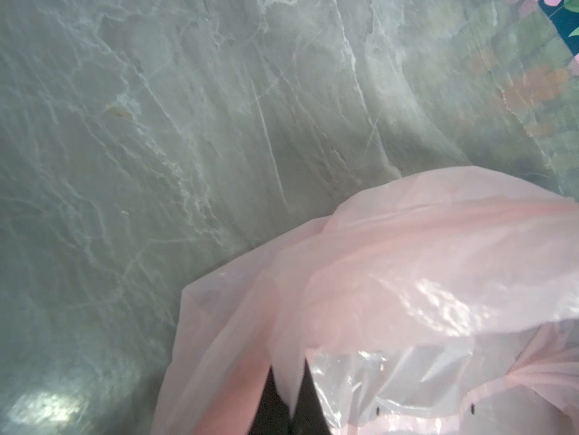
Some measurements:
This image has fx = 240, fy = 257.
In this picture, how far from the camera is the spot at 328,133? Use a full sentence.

The image puts the spot at 328,133 at a depth of 14.2 cm.

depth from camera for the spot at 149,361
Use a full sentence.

Relative to the camera, the spot at 149,361 sits at a depth of 9.9 cm.

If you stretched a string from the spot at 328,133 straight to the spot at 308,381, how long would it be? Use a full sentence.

Taking depth into account, the spot at 328,133 and the spot at 308,381 are 11.7 cm apart.

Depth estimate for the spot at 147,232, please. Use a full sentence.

Along the camera's viewing axis, the spot at 147,232 is 10.4 cm out.

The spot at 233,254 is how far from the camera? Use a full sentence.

Looking through the camera, the spot at 233,254 is about 11.5 cm away.

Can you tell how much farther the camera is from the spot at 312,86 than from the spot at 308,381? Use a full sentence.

With the spot at 308,381 set to zero depth, the spot at 312,86 sits at 7.4 cm.

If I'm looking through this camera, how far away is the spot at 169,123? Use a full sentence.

The image puts the spot at 169,123 at a depth of 11.2 cm.

